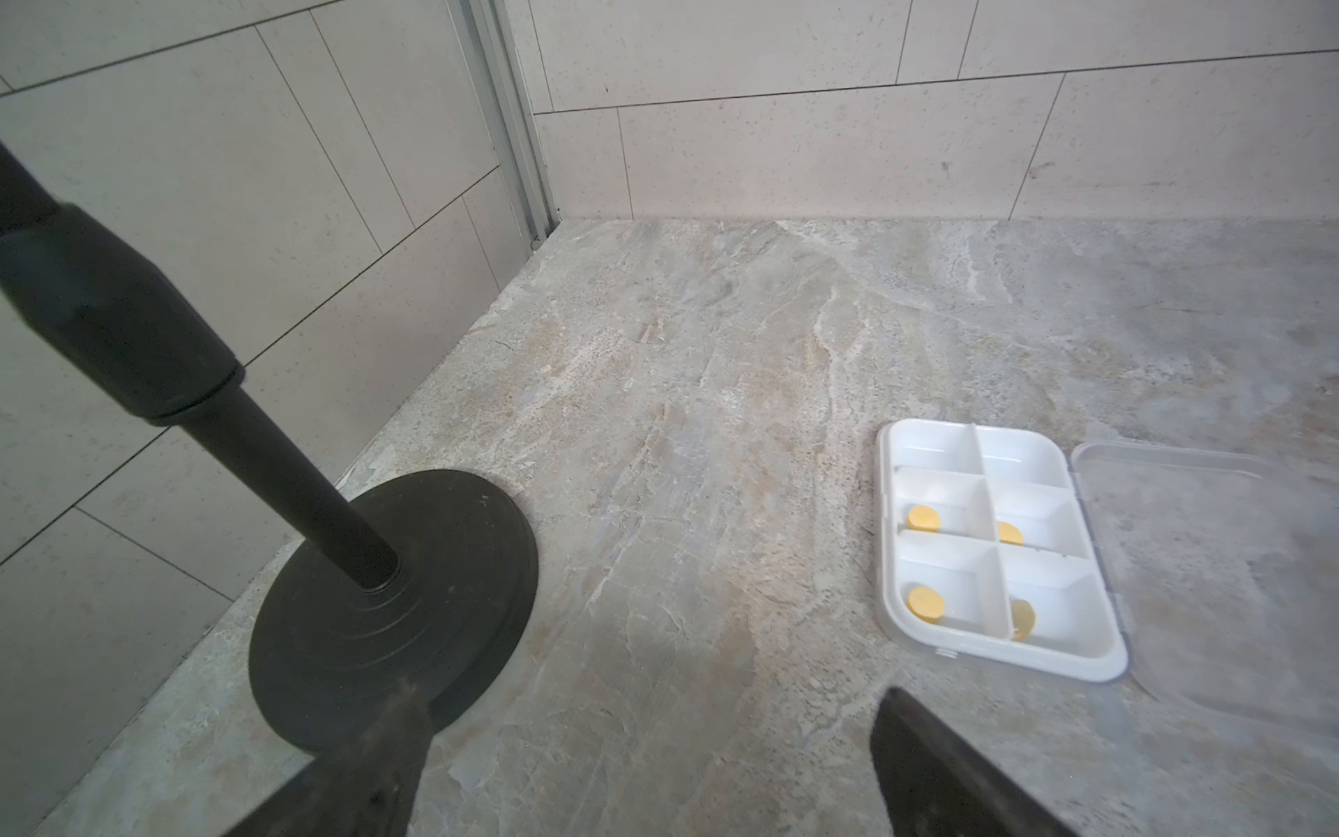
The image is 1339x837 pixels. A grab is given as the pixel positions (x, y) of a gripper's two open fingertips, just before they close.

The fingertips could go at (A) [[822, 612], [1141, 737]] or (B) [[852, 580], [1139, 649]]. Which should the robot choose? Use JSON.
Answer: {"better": "B", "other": "slips"}

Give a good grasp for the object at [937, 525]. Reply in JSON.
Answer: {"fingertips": [[844, 515], [1118, 560]]}

